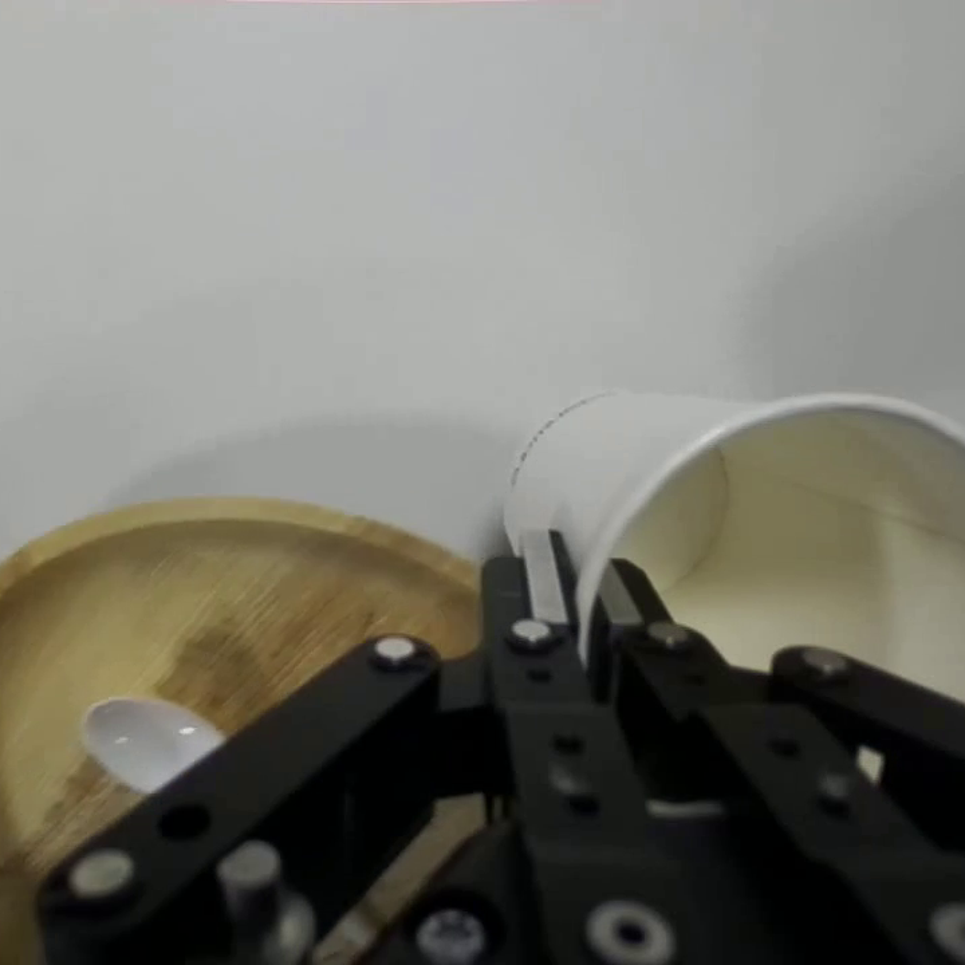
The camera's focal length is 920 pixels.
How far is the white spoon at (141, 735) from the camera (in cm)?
30.1
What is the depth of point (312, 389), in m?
0.274
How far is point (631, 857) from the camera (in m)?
0.079
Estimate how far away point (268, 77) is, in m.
0.247
